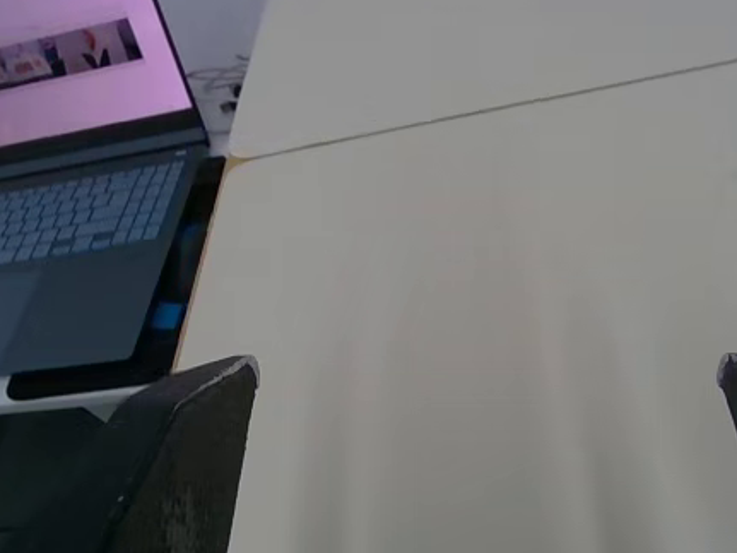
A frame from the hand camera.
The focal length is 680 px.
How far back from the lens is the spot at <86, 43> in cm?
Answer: 67.3
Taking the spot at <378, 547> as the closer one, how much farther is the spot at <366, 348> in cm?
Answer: 5.6
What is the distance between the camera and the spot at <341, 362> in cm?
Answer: 27.5
